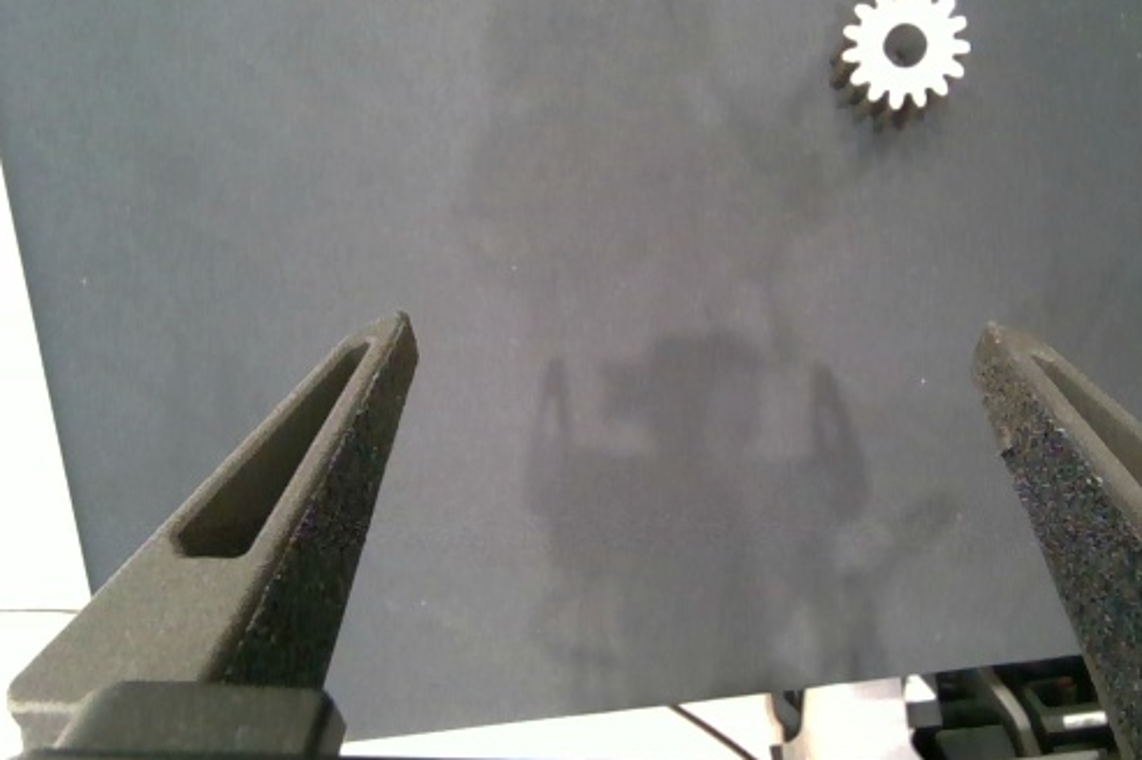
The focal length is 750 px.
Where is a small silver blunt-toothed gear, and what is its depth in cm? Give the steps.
Position in the image: (902, 49)
Edge pixels: (857, 24), (949, 77)
Size in the image = sqrt((949 - 857)^2 + (77 - 24)^2) = 106 px
Actual size: about 3.6 cm
Depth = focal length * actual size / size in the image = 750 * 3.6 / 106 = 25.5 cm
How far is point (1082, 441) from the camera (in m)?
0.10
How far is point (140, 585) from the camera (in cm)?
7.2
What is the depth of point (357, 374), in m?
0.10
